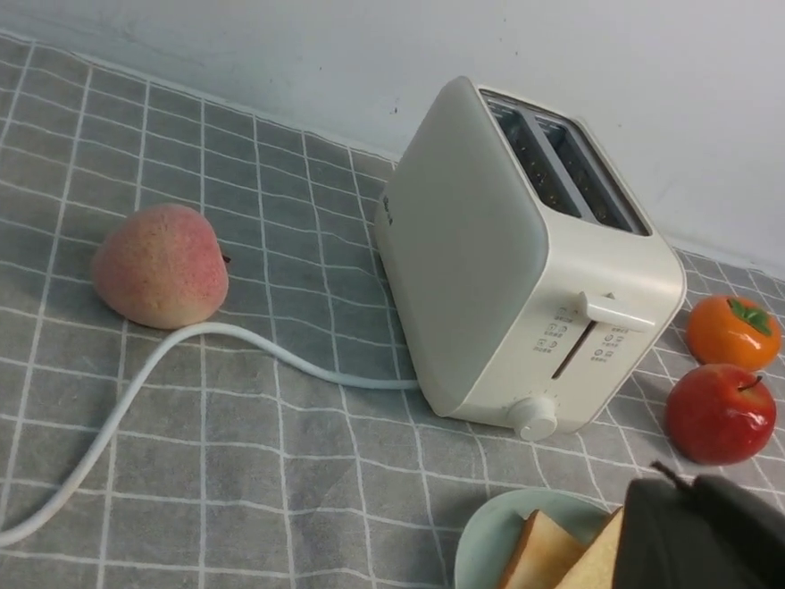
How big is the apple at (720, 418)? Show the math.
True size ≈ 7.6 cm
Opposite edges: (720, 364), (720, 464)
Size in the image = 464 − 364 = 100 px
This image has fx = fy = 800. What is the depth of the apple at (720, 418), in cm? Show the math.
Depth = focal length × true size ÷ size in the image = 800 × 7.6 ÷ 100 = 60.8 cm
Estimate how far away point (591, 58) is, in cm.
79.6
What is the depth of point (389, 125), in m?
0.82
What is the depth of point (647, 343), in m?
0.51
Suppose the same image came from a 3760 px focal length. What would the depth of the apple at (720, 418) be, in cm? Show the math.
Depth = focal length × true size ÷ size in the image = 3760 × 7.6 ÷ 100 = 285.8 cm
